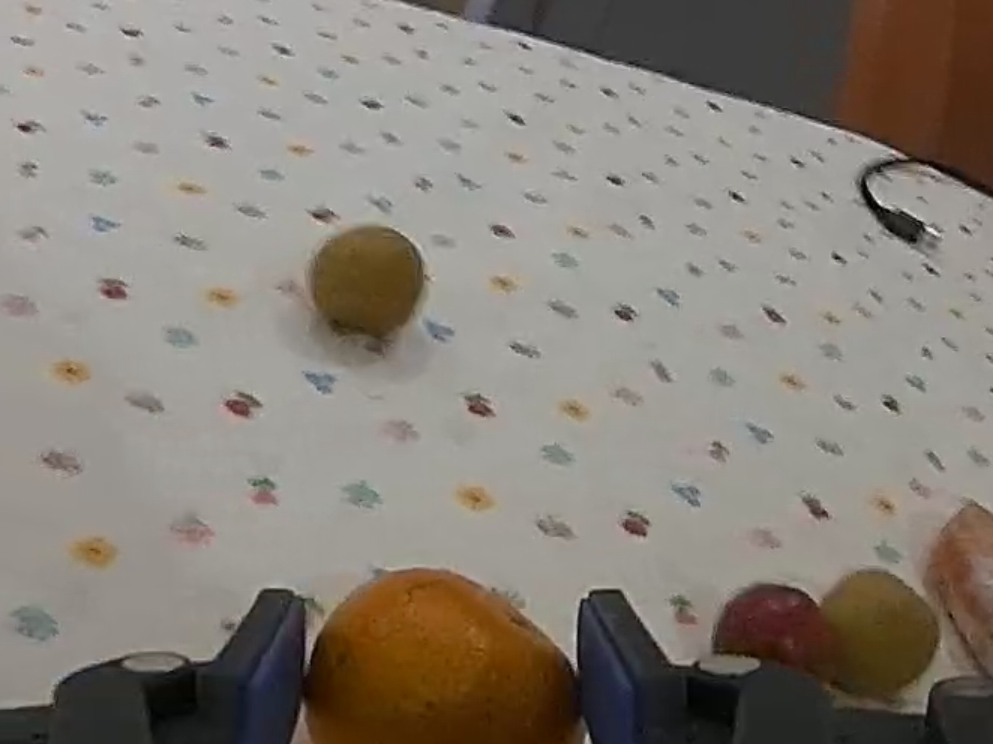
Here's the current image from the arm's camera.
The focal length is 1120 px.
For the brown-green fruit at (365, 275), the width is 3 cm.
The distance separating the orange at (440, 701) and the brown-green fruit at (365, 275) is roughly 15 cm.
